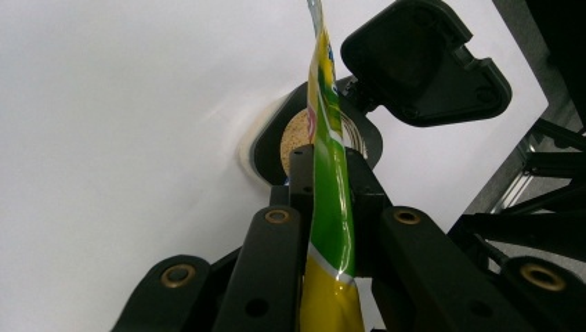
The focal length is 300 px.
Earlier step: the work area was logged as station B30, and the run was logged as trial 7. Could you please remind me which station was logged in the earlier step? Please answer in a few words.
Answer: Station B30
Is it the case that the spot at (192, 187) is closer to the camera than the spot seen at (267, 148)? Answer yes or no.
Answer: No
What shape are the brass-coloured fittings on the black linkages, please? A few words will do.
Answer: Round, like rings
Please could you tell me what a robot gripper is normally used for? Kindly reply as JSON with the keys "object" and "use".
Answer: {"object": "robot gripper", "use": "grasping and holding objects"}
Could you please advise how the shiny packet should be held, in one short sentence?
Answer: Grip it gently but firmly so that it doesn't tear or slip.
